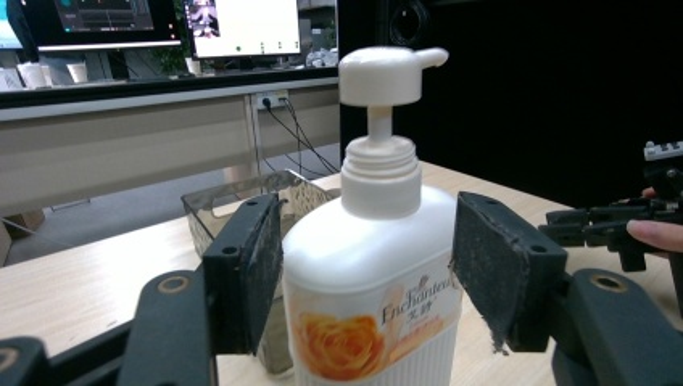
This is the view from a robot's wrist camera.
Q: I need the depth offset of pixel 530,166 relative to pixel 358,147, please. Give it in inches.
A: 41.6
Q: How much depth separates the bottle located at 371,266 from pixel 21,280? Give it in inches.
A: 11.2
Q: For this image, is pixel 321,171 less than 40 in away from the camera?
A: No
Q: Depth check: is pixel 332,153 in front of pixel 5,275 from the camera's point of view?
A: No
Q: What depth would a depth sensor at the camera report for pixel 372,155? Give it in inches.
A: 5.5
Q: Quick check: how far is pixel 321,171 from the bottle located at 371,266? Give it in inches.
A: 78.9
Q: What's the 3D distance pixel 372,155 to pixel 21,280? Give it in inches.
A: 19.9
